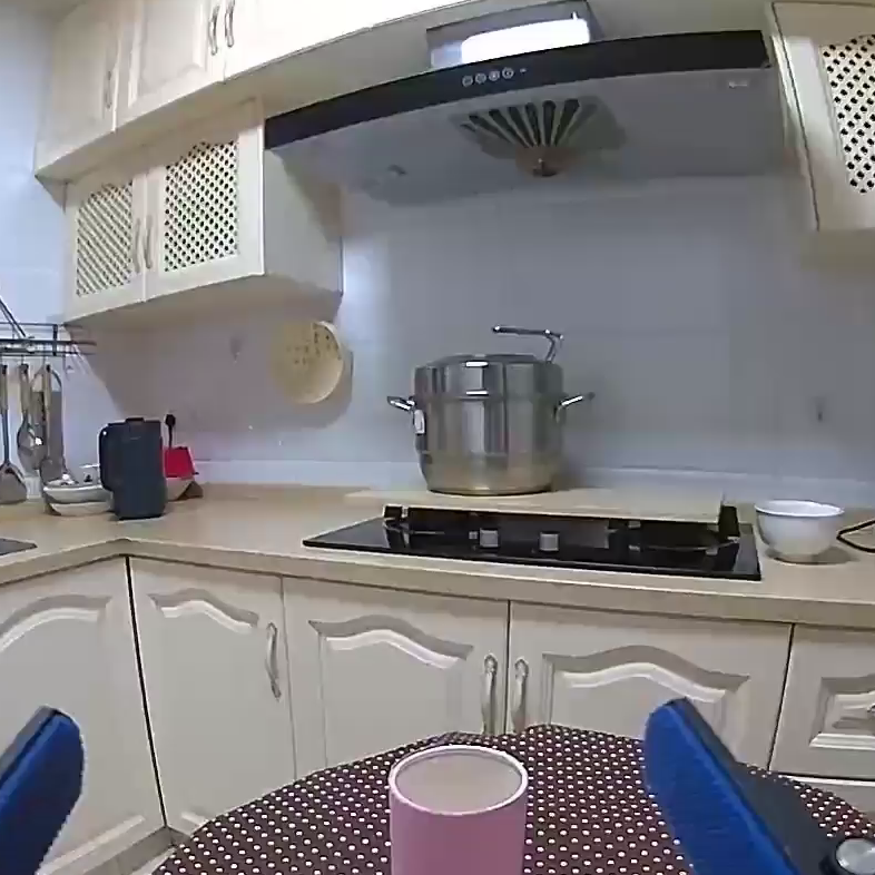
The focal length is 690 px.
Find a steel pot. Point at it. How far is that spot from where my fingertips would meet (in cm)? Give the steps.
Where the fingertips would meet: pixel (357, 695), depth ≈ 13.1 cm
Steel pot: pixel (490, 425), depth ≈ 117.0 cm
Ahead = object depth − fingertip depth = 117.0 − 13.1 = 103.9 cm
Right of the fingertips ≈ 22.9 cm
Down from the fingertips ≈ -19.3 cm
Distance = √(ahead² + right² + down²) = √(103.9² + 22.9² + (-19.3)²) = 108.1 cm
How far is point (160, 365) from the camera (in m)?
2.038
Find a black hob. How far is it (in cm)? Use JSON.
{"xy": [532, 540], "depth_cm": 107.6}
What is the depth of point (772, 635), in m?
0.774
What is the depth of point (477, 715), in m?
1.017
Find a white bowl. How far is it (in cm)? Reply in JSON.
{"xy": [797, 528], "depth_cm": 88.9}
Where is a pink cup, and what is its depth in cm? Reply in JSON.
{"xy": [458, 847], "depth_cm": 34.7}
